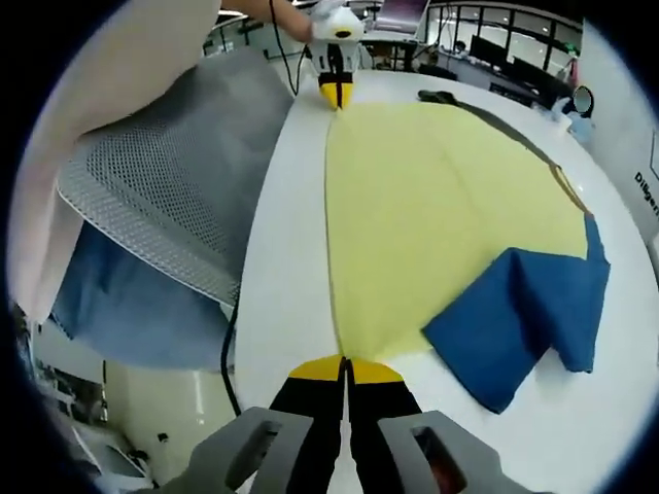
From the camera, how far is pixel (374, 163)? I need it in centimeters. 22 centimeters
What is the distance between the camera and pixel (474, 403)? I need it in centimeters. 10 centimeters
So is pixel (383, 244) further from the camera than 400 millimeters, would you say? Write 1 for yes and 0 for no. 0
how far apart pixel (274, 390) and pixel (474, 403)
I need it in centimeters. 13 centimeters
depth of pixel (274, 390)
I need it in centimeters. 11 centimeters
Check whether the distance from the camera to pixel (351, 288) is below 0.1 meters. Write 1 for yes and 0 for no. 0
